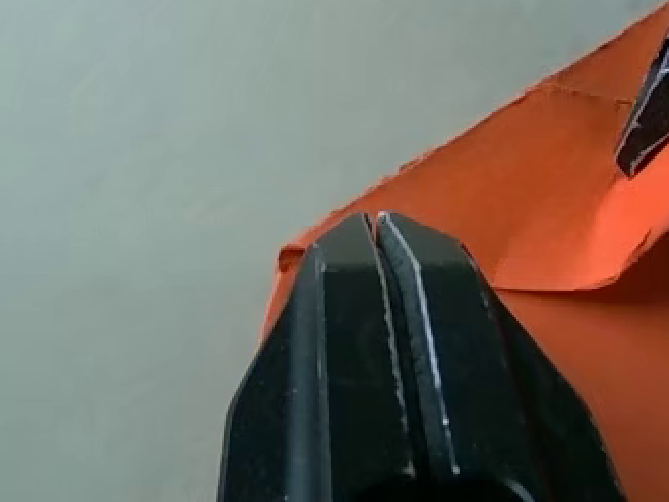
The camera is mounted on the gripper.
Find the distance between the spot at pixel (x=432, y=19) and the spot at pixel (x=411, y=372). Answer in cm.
The estimated distance from the spot at pixel (x=411, y=372) to the spot at pixel (x=432, y=19) is 9.3cm.

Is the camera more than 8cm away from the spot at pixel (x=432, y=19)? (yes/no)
Yes

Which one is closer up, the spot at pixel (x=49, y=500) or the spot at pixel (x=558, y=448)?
In the depth comparison of the spot at pixel (x=49, y=500) and the spot at pixel (x=558, y=448), the closer one is the spot at pixel (x=558, y=448).

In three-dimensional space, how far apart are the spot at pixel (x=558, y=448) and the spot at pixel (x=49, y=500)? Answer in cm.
The estimated distance from the spot at pixel (x=49, y=500) to the spot at pixel (x=558, y=448) is 7.5cm.

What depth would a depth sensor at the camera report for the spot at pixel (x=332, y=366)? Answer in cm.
The spot at pixel (x=332, y=366) appears at a camera distance of 6.4cm.

